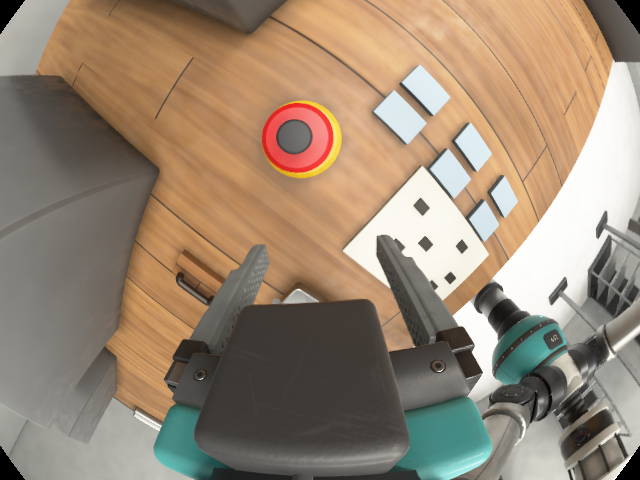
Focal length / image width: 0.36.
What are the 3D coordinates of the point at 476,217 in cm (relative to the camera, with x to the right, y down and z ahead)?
(29.7, -4.3, 36.3)

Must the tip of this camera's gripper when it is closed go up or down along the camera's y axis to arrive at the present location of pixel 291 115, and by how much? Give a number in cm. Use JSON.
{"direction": "up", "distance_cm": 15.6}

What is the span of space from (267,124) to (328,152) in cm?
8.4

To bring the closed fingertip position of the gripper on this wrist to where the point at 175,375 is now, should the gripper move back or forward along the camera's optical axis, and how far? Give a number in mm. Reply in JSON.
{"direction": "back", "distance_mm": 109}

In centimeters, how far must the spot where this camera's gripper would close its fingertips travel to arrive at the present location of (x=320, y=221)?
21.9

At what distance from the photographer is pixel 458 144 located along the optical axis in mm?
312

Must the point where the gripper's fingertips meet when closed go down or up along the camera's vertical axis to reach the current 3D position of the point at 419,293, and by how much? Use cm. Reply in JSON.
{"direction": "down", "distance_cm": 1.7}

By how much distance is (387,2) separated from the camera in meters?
0.22

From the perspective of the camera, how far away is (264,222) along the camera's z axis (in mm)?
384

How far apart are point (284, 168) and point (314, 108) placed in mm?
84

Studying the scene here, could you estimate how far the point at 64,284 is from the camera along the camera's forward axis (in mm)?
188

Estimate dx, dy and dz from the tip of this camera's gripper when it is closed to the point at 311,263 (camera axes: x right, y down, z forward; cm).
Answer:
(-1.7, 3.6, 24.8)

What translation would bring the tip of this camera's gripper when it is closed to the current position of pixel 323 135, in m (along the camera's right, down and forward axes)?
(0.003, -0.132, 0.086)

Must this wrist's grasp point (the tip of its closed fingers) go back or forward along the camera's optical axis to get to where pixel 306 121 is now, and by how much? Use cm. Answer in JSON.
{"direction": "forward", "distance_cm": 7.8}

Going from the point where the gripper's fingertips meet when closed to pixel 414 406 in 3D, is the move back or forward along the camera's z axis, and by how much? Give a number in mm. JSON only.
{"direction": "back", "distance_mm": 128}

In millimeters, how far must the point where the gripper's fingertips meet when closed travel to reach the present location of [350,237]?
233

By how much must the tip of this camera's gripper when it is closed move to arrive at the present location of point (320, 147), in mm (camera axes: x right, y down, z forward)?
(0, -118, 92)

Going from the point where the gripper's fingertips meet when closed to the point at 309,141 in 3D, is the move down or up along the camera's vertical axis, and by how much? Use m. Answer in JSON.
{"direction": "up", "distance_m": 0.113}

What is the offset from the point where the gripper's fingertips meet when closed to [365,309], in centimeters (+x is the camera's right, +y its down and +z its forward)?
(0.8, 0.7, -12.3)
